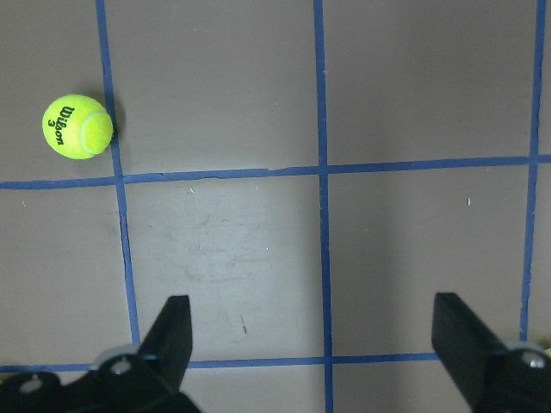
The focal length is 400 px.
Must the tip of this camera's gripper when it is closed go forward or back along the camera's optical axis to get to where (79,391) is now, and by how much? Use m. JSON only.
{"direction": "back", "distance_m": 0.062}

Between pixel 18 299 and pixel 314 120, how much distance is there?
422 mm

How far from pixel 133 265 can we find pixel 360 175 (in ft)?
0.953

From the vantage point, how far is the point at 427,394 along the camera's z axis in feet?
1.660

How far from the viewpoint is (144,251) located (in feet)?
1.582

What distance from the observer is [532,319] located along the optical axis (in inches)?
19.16

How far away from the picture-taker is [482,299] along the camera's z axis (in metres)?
0.484

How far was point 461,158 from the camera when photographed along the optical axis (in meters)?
0.457

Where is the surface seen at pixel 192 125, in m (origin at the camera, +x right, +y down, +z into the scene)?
(-0.102, -0.091, 0.456)

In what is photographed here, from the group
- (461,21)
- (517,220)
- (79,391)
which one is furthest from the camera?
(517,220)

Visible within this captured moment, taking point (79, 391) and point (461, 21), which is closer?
point (79, 391)

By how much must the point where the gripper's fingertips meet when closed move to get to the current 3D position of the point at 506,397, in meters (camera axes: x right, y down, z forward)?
(0.034, 0.001, -0.078)

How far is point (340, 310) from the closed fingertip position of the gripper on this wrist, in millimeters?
347

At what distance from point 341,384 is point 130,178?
360 mm

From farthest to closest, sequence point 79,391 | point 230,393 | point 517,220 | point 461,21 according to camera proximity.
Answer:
1. point 230,393
2. point 517,220
3. point 461,21
4. point 79,391

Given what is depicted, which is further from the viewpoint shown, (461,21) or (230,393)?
(230,393)

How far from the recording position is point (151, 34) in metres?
0.441

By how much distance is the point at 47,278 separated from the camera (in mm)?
490

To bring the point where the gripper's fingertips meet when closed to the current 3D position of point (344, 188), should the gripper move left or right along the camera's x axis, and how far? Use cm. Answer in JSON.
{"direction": "right", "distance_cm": 6.0}

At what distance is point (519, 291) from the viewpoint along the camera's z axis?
1.578 ft

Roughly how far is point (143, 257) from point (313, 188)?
0.220 m

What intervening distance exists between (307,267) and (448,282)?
169mm

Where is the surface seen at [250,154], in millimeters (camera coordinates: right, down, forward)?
(-37, -58, 460)

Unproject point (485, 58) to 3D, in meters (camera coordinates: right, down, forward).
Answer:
(0.221, -0.160, 0.438)

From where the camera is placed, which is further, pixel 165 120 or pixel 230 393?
pixel 230 393

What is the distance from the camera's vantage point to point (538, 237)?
1.542ft

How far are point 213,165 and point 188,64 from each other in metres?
0.115
